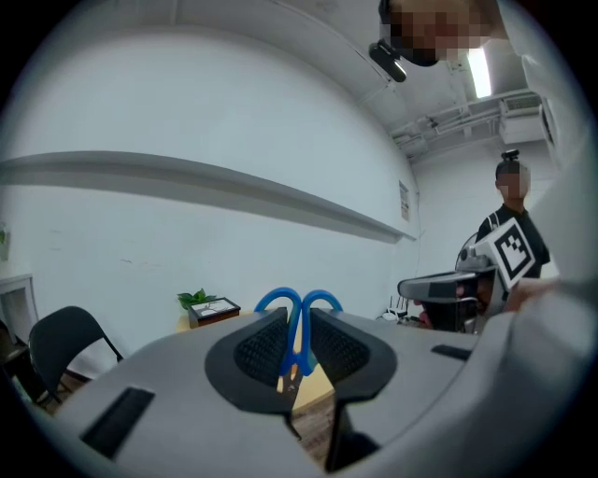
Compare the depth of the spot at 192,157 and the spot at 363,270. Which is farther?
spot at 363,270

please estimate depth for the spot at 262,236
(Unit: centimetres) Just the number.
85.1

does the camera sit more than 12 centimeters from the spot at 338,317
no

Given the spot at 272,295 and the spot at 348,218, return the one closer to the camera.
spot at 272,295

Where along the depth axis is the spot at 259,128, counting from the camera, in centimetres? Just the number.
68.1

